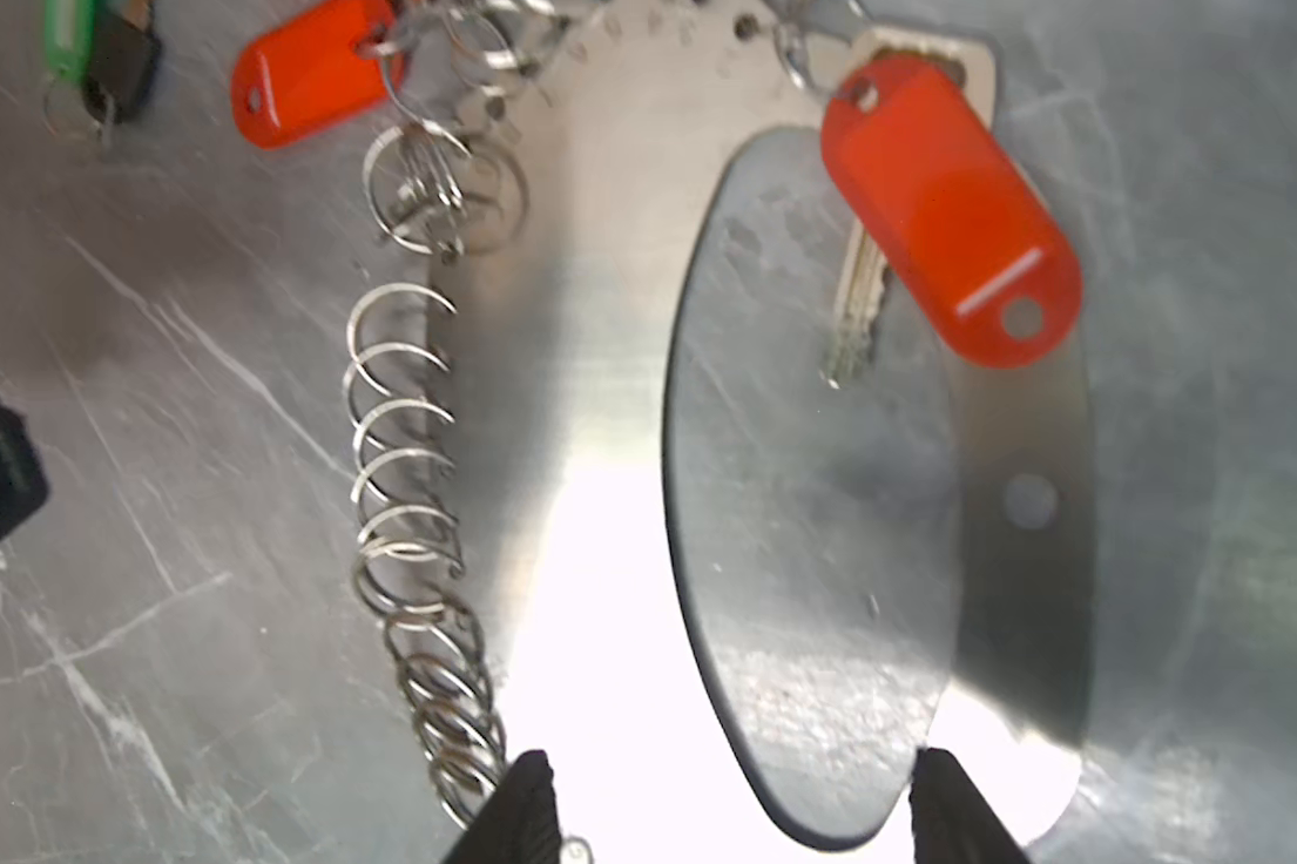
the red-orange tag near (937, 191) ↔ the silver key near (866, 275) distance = 0.017 m
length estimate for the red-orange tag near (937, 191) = 0.050 m
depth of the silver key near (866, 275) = 0.127 m
